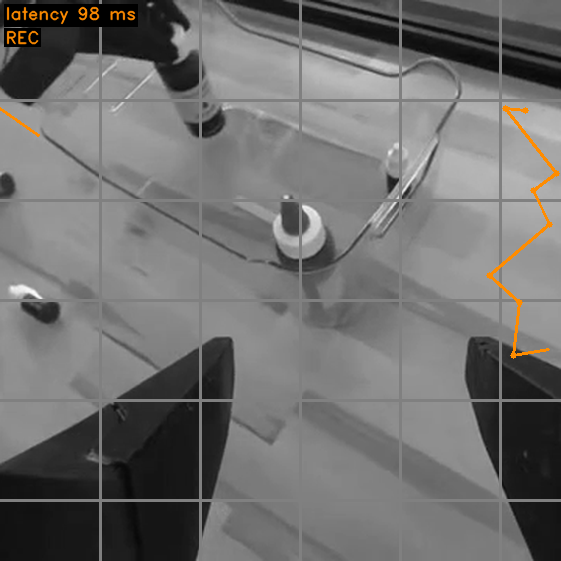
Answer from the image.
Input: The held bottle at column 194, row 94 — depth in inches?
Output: 15.7
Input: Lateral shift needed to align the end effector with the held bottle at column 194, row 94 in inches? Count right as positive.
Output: -4.1
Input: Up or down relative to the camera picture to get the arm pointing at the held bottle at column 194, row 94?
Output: up
